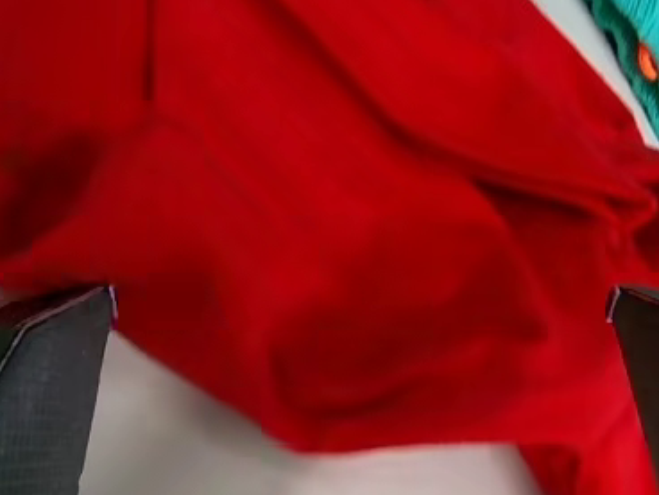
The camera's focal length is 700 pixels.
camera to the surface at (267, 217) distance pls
12.1cm

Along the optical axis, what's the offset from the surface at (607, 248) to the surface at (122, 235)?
-8.3cm

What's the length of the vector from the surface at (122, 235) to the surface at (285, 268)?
3.3cm

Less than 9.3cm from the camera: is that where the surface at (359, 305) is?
no

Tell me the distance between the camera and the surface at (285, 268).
12.0cm

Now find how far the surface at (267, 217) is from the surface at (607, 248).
9.9cm

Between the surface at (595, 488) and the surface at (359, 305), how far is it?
7.6cm

